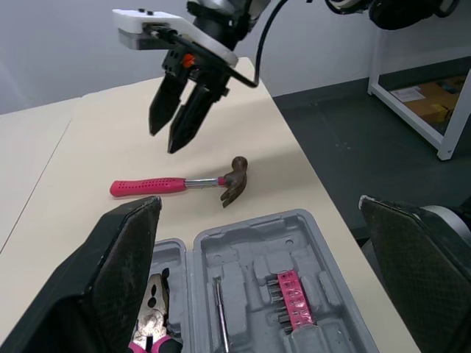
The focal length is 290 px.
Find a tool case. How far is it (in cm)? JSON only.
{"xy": [246, 253], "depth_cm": 27.0}
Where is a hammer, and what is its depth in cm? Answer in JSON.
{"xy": [234, 180], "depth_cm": 34.1}
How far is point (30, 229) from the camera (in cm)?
36.4
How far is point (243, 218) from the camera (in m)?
0.310
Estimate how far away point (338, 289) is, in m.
0.223
